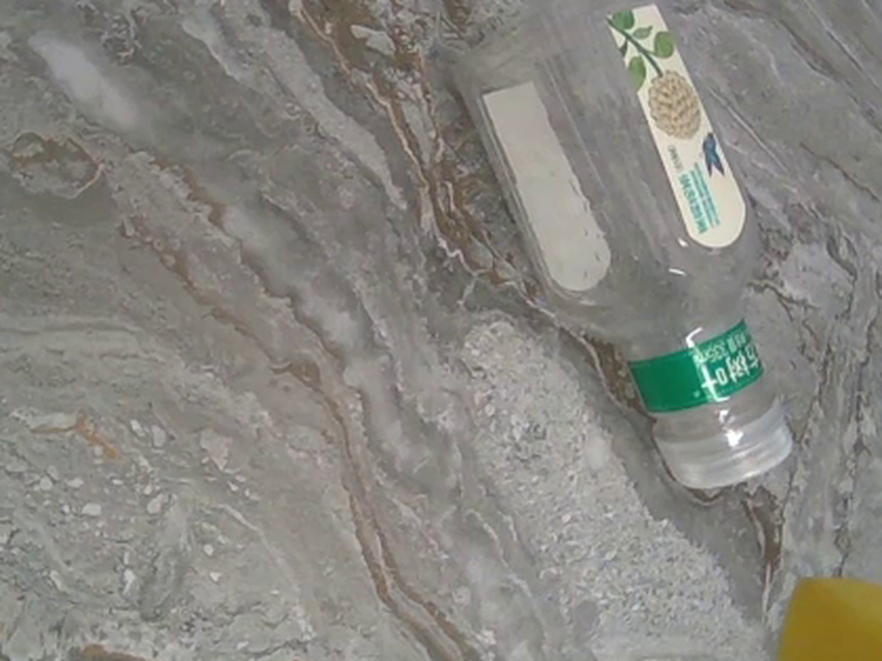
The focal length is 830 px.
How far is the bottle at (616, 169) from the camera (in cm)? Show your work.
Physical size ≈ 16.0 cm
Opposite edges: (545, 0), (747, 479)
Size in pixels = √((747 - 545)² + (479 - 0)²) = 520 px
Depth = focal length · physical size / size in pixels = 830 · 16.0 / 520 = 25.5 cm
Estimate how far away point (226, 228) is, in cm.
23.2
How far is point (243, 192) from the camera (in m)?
0.237
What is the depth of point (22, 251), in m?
0.203
